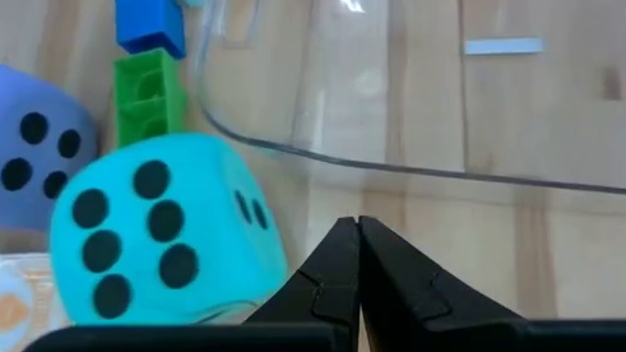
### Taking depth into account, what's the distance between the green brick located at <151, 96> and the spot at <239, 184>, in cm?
9.2 centimeters

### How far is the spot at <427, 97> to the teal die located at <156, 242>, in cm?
16.9 centimeters

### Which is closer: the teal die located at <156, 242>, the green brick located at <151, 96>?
The teal die

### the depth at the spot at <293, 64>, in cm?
26.6 centimeters

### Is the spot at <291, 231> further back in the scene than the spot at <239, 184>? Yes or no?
Yes

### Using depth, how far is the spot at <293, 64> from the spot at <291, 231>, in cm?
10.6 centimeters

